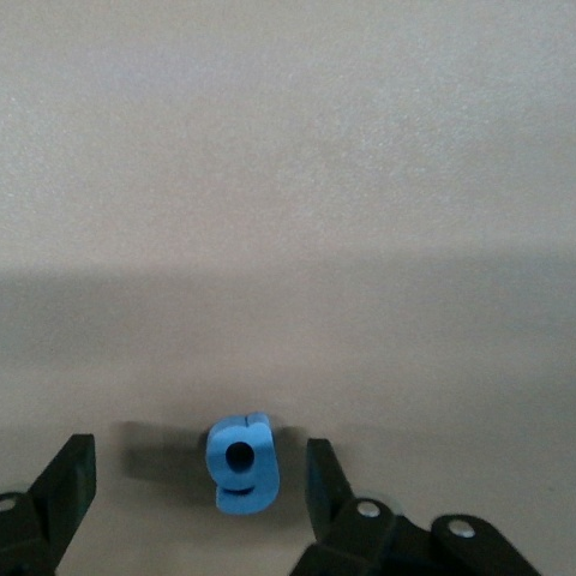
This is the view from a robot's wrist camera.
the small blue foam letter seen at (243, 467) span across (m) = 0.023
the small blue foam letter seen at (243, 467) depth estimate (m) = 0.162
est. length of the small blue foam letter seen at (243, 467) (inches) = 1.3
